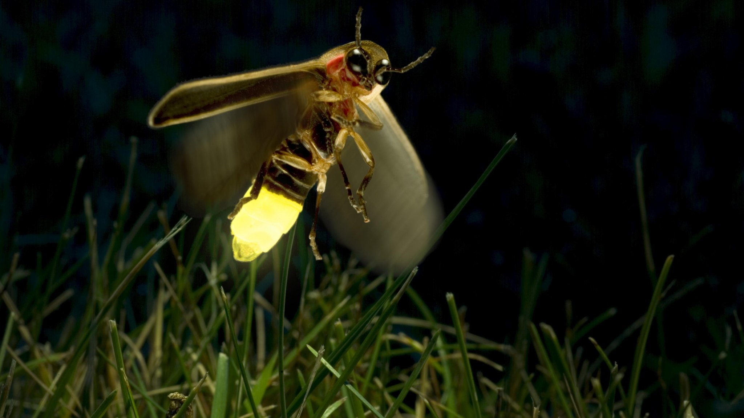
Operator: How far off is the green grass blade at (100, 317) from whoever took this picture?
Robot: 0.060 metres
Operator: What's the spatial distance between the green grass blade at (100, 317) and point (348, 69)?
Robot: 0.022 metres
Operator: Tell me the distance from the viewpoint to point (339, 91).
Robot: 0.062 metres
Operator: How far does the camera sit from point (233, 163)?
Robot: 0.064 metres
Operator: Does point (348, 69) sit beyond the 0.03 metres mark from the camera?
Robot: yes
Operator: What is the depth value of point (411, 211)?
Robot: 0.066 metres
